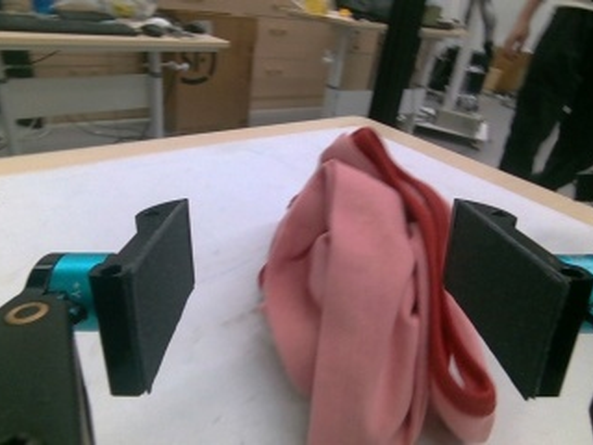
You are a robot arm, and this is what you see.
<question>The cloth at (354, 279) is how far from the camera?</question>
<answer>Somewhere near 16.1 cm.</answer>
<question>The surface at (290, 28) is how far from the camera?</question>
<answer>Somewhere near 284.5 cm.</answer>
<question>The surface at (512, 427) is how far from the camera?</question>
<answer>Somewhere near 19.5 cm.</answer>
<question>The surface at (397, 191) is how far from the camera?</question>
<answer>Somewhere near 18.8 cm.</answer>
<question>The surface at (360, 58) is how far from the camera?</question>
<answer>Somewhere near 296.4 cm.</answer>
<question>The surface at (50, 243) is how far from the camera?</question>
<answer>Somewhere near 26.1 cm.</answer>
